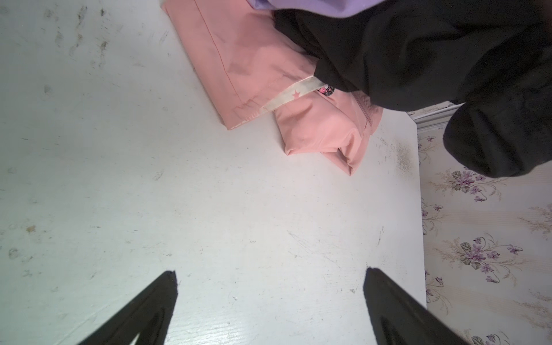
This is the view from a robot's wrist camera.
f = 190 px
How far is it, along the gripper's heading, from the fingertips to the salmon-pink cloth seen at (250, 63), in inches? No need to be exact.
7 inches ahead.
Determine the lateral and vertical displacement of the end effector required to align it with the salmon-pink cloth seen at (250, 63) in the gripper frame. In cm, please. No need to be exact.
Move 2 centimeters to the left and 9 centimeters up.
